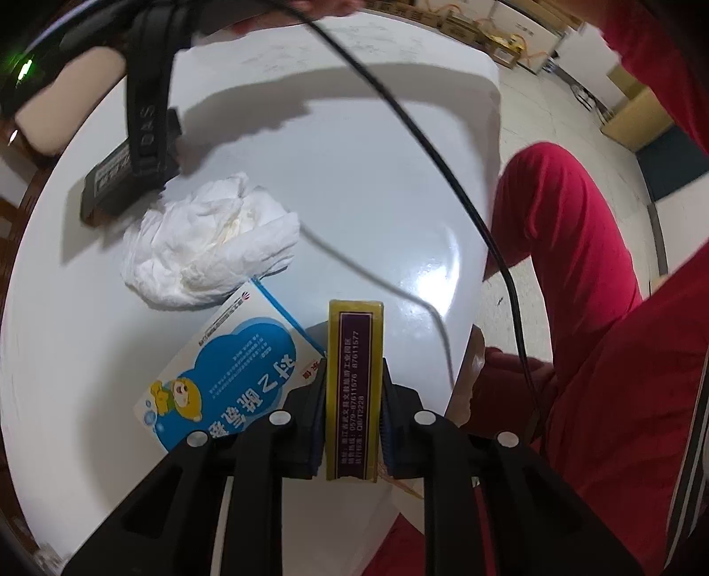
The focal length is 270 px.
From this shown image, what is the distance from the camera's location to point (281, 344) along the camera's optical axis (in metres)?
0.135

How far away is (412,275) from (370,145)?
0.345 ft

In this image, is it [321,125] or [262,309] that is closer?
[262,309]

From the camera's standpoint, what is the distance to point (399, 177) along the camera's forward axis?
180mm

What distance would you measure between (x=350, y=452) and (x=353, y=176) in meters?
0.166

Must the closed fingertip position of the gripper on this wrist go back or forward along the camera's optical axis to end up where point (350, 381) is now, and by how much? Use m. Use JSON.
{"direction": "back", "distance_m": 0.044}

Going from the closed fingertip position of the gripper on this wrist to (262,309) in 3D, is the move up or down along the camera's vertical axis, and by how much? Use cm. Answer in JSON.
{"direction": "up", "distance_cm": 2.9}

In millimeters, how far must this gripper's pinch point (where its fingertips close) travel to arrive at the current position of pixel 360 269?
63

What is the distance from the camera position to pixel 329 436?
84 millimetres

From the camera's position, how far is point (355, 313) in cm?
8.9

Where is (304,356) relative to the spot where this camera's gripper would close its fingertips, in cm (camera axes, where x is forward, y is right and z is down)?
(0.5, -2.4, -0.5)

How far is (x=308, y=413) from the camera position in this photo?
0.262ft

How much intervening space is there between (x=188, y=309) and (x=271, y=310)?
2.51 inches

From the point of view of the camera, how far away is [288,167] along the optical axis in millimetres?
173

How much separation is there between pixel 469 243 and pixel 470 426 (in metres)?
0.504

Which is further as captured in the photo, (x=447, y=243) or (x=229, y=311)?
(x=447, y=243)

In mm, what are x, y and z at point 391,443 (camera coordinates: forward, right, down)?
(70, 11, 42)

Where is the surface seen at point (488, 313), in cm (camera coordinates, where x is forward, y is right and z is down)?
(71.9, 39.1, 4.3)

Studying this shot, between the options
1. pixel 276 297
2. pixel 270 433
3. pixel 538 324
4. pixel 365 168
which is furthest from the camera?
pixel 538 324

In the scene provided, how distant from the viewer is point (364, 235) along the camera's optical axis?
0.169 m

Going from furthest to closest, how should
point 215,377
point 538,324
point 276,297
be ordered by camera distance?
point 538,324
point 276,297
point 215,377

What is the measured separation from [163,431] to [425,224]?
8.41 inches

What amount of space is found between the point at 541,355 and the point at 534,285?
232mm

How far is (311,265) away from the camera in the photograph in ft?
0.534

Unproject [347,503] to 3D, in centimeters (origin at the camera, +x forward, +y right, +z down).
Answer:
(14.0, -0.3, 13.3)

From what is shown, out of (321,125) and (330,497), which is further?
(321,125)

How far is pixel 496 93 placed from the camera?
0.221 metres
